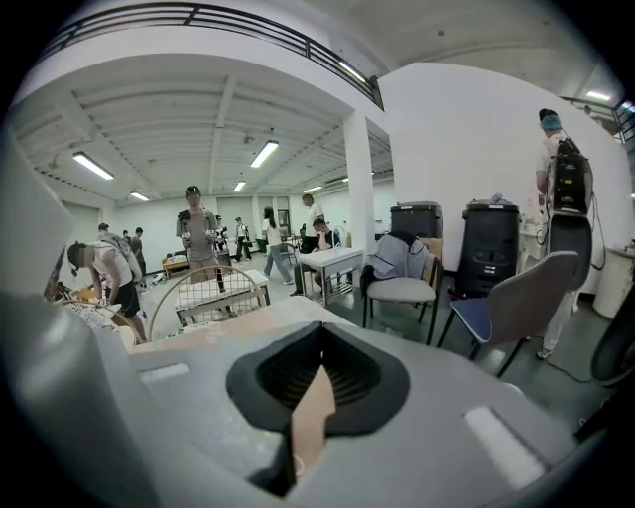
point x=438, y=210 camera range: 1.3 meters.
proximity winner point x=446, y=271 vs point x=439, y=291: Point x=439, y=291.
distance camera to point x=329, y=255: 1.7 meters.
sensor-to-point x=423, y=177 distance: 1.8 meters.
